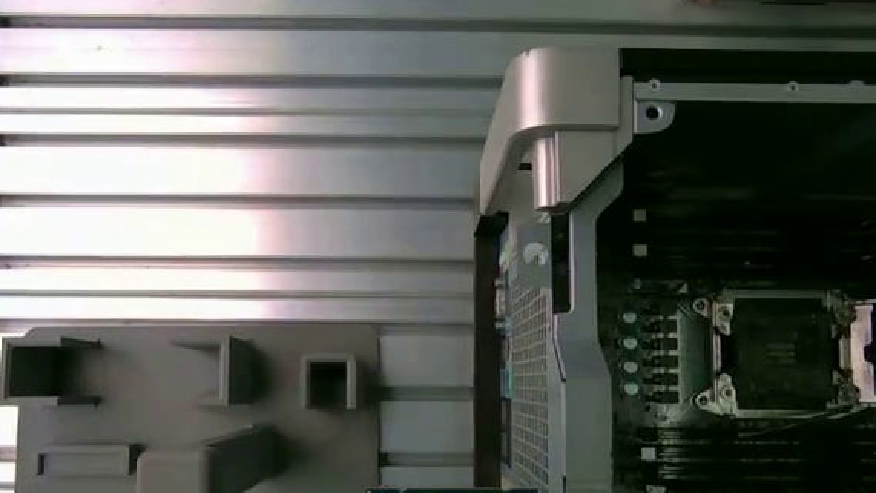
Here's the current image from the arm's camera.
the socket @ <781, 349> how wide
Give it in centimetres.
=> I'd estimate 6.1 cm.
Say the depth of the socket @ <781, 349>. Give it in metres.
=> I'd say 0.353 m.
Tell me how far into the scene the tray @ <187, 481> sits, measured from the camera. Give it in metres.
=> Maybe 0.226 m.
